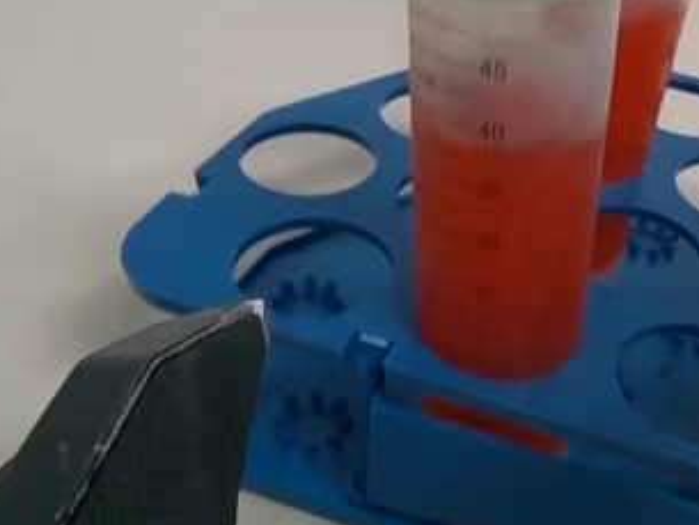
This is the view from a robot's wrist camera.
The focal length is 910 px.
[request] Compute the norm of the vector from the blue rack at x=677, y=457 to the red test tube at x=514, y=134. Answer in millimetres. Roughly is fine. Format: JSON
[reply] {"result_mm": 55}
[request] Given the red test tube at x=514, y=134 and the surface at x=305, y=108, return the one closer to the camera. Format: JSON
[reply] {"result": "red test tube at x=514, y=134"}
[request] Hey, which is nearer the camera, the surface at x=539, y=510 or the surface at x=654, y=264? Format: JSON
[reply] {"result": "surface at x=539, y=510"}
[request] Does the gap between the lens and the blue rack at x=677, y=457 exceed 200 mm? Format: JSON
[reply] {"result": false}
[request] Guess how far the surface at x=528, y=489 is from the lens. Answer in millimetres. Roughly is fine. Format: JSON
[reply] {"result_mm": 148}
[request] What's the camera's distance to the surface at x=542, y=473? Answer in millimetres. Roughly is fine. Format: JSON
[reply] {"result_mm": 145}
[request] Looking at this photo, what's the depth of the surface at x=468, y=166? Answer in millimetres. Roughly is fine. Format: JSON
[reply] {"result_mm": 127}
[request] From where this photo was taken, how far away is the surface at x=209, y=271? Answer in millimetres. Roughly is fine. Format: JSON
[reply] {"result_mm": 172}
